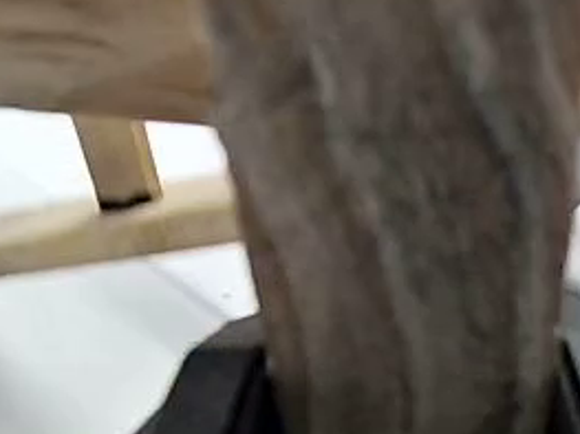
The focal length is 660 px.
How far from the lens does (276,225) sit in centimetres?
6.3

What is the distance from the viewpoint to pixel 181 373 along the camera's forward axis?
7.3 cm

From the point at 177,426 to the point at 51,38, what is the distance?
0.150 feet

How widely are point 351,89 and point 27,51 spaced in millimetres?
42

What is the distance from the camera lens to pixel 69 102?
0.283 feet

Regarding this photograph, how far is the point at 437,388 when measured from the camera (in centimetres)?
6.6

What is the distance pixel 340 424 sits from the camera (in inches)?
2.71

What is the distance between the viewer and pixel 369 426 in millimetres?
68

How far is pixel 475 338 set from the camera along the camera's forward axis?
2.49 inches

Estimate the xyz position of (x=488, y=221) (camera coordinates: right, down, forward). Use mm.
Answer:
(18, 0, 60)

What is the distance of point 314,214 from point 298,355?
1.5cm

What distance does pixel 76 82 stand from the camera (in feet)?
0.28

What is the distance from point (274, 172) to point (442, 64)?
1.7cm

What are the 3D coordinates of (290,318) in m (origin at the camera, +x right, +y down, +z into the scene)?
(0.000, 0.010, 0.065)

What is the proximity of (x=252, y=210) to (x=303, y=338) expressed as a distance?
0.01 m

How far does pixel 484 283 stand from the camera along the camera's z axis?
0.202 ft

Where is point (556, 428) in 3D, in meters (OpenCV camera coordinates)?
(0.028, 0.022, 0.065)
